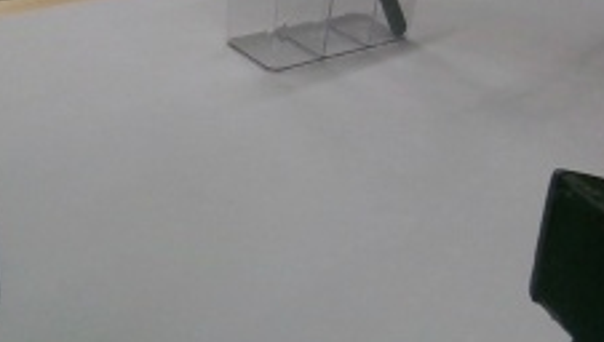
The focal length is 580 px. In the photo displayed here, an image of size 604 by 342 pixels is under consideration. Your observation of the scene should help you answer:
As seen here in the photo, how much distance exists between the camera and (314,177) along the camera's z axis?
285 millimetres

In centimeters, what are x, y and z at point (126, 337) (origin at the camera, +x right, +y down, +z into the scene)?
(-6.0, 5.8, 19.4)

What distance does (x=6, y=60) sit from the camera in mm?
349

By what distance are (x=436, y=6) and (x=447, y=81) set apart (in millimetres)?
144

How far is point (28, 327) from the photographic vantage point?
0.624 feet

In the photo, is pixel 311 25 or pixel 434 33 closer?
pixel 311 25

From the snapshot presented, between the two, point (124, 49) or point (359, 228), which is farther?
point (124, 49)

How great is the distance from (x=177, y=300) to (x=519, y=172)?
7.44 inches

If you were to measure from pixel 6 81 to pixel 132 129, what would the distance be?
98 millimetres

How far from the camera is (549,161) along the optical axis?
0.323 metres

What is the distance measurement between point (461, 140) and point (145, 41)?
216 mm

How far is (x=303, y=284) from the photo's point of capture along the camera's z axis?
22.7 centimetres

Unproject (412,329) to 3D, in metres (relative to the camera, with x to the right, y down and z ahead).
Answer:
(0.038, 0.057, 0.217)

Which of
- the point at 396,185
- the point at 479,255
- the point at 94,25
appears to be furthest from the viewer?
the point at 94,25

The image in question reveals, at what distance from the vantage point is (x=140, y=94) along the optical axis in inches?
13.08

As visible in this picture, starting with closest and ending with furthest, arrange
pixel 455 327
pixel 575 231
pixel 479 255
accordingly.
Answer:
pixel 575 231, pixel 455 327, pixel 479 255

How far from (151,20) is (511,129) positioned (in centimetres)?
26.0

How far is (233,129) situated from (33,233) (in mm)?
123

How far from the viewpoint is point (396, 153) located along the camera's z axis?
12.28 inches

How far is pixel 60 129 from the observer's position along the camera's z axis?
0.293m

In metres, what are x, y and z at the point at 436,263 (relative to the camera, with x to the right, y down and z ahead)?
(0.053, 0.037, 0.247)

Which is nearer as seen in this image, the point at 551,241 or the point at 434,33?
the point at 551,241

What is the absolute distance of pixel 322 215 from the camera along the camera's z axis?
0.863ft
